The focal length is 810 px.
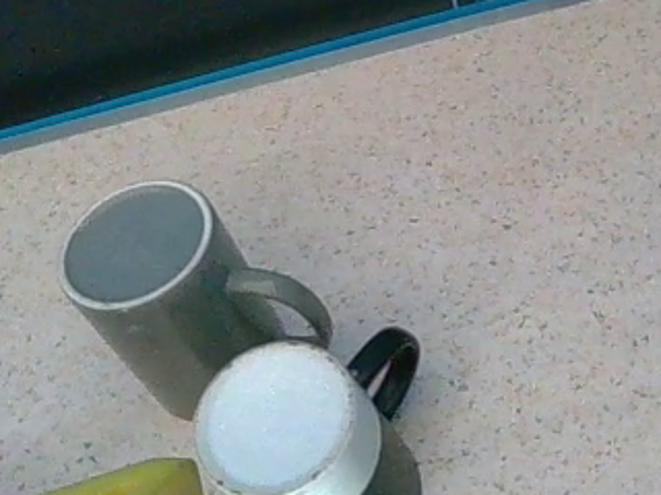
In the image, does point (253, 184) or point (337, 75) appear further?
point (337, 75)

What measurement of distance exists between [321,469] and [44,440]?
0.22 m

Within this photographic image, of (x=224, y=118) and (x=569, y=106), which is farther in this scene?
(x=224, y=118)

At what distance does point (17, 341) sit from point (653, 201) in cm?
39.5

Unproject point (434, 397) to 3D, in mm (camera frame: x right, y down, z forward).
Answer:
(56, 79, 429)

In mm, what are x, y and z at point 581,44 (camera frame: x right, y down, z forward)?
(179, -146, 556)

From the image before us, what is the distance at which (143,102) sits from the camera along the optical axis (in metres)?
0.65

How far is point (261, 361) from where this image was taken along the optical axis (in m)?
0.35

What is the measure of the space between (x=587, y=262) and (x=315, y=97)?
0.784ft

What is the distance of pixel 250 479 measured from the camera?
0.32 m

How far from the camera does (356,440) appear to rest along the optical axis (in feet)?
1.07

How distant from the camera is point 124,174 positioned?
58.7 cm

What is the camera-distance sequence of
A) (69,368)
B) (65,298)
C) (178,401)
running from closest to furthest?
1. (178,401)
2. (69,368)
3. (65,298)

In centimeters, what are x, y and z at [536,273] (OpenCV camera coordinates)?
(11.8, 1.5, 45.7)

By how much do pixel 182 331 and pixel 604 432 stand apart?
0.688ft

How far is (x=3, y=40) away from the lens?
610 mm

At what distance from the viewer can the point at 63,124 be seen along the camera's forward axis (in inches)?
25.35

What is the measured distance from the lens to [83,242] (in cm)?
39.8

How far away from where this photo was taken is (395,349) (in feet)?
1.26

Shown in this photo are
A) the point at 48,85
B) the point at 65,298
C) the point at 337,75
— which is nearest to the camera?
the point at 65,298

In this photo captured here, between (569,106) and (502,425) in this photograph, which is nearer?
(502,425)

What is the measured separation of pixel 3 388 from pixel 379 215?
24.3cm

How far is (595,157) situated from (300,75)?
0.794 ft
